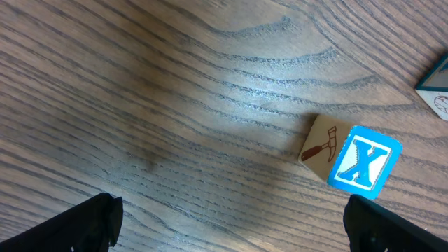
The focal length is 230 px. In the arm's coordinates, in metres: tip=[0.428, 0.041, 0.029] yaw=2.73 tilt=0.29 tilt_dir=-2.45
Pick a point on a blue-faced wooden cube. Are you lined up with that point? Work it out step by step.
Blue-faced wooden cube: pixel (348, 153)
Where the gripper would land: (214, 173)
Offset right in the picture ≈ 0.059 m
Offset up in the picture ≈ 0.019 m
Picture right, in the arm's axes = (cos(yaw), sin(yaw)) = (cos(2.73), sin(2.73)) = (-0.916, 0.400)
Picture up, in the arm's axes = (-sin(yaw), cos(yaw)) = (-0.400, -0.916)
Move = offset right · picture right + offset up · picture up = 0.059 · (-0.916, 0.400) + 0.019 · (-0.400, -0.916) = (-0.062, 0.006) m
Target = tip + move = (0.428, 0.041) + (-0.062, 0.006) = (0.366, 0.047) m
Length of the move = √((-0.062)² + 0.006²) = 0.062 m
Lined up (within 0.02 m)? 0.062 ≥ 0.02, so no
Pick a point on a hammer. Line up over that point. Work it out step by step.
Hammer: pixel (310, 152)
Where the gripper would land: (214, 173)
Offset right in the picture ≈ 0.052 m
Offset up in the picture ≈ 0.014 m
Picture right, in the arm's axes = (cos(yaw), sin(yaw)) = (cos(2.73), sin(2.73)) = (-0.916, 0.400)
Picture up, in the arm's axes = (-sin(yaw), cos(yaw)) = (-0.400, -0.916)
Move = offset right · picture right + offset up · picture up = 0.052 · (-0.916, 0.400) + 0.014 · (-0.400, -0.916) = (-0.053, 0.008) m
Target = tip + move = (0.428, 0.041) + (-0.053, 0.008) = (0.375, 0.049) m
Length of the move = √((-0.053)² + 0.008²) = 0.054 m
Lined up already (within 0.02 m)? 0.054 ≥ 0.02, so no
